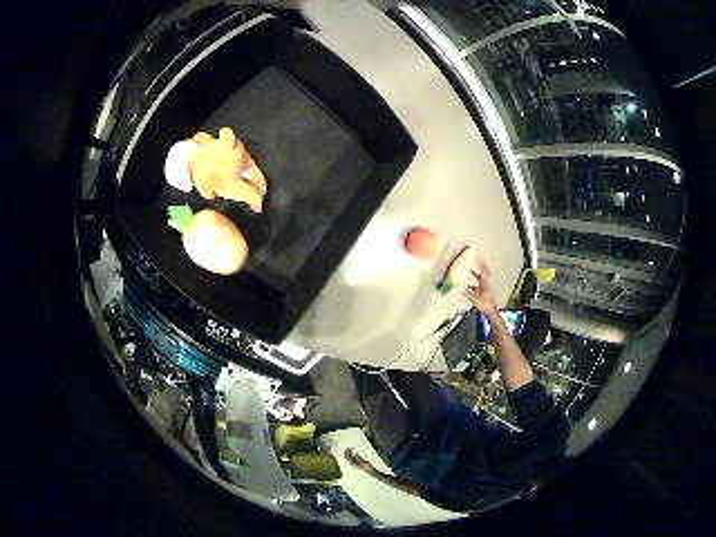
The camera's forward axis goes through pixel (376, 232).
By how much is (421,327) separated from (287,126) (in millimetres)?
711

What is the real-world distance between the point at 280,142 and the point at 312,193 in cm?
12.3

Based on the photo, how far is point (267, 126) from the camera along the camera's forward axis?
0.855ft

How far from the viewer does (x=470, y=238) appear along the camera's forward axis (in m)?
0.605

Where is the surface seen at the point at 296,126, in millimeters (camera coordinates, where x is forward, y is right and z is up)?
(289, -169, 198)

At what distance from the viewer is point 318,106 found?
0.303m

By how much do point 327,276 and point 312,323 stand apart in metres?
0.229

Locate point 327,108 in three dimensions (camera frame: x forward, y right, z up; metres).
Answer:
(0.307, -0.111, 0.248)

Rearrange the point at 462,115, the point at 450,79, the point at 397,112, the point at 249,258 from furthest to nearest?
the point at 450,79, the point at 462,115, the point at 397,112, the point at 249,258

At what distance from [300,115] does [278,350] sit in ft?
4.164

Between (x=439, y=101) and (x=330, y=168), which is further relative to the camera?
(x=439, y=101)

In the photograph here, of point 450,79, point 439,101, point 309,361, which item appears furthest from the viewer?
point 450,79

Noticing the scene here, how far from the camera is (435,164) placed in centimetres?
47.8

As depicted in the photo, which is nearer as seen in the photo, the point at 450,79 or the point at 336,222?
the point at 336,222

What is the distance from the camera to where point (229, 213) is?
24.7 cm

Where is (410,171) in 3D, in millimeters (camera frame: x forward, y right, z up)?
(438, 84, 142)

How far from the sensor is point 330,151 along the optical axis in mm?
330

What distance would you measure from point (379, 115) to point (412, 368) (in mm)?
851

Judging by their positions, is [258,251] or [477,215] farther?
[477,215]

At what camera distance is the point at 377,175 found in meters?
0.333

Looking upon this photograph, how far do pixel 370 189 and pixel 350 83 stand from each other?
18.9 cm

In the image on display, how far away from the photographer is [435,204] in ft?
1.615

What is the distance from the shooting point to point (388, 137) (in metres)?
0.294
